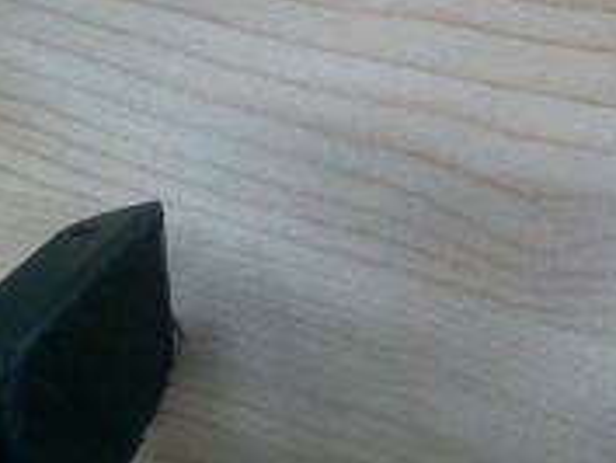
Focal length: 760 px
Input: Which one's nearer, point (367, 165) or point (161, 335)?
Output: Point (161, 335)
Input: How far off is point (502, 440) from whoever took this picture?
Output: About 3.8 inches
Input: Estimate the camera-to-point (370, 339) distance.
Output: About 4.1 inches
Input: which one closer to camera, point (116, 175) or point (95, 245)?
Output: Point (95, 245)
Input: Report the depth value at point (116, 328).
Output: About 3.2 inches
